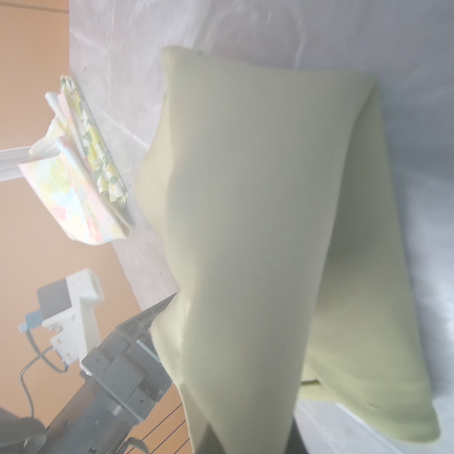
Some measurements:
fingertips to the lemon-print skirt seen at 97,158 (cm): 37.6
